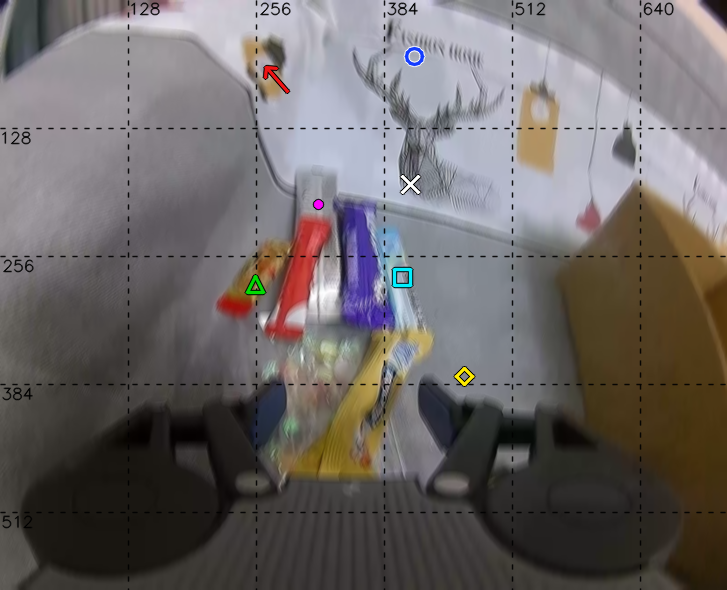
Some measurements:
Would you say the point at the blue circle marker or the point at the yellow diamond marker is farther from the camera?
point at the blue circle marker
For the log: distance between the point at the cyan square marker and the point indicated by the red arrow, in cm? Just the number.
20.2
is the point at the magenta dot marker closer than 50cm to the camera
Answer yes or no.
yes
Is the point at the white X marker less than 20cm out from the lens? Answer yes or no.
no
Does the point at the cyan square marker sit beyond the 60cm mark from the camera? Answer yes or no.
no
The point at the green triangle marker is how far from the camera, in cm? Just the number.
22.5
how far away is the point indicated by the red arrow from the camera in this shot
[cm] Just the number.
21.3
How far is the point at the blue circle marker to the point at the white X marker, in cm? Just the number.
17.7
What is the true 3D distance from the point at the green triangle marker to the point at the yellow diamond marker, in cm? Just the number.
15.9
